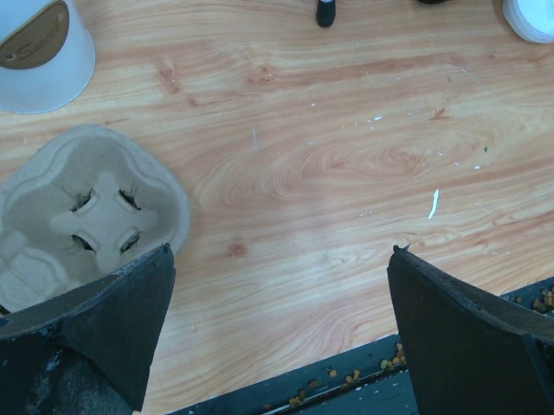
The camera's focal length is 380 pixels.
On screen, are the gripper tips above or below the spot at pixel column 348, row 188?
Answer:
below
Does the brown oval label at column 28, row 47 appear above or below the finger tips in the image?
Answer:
above
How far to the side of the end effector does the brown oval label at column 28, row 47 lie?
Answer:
16.5 centimetres left
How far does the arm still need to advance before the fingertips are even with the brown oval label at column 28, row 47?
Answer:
approximately 15.3 centimetres
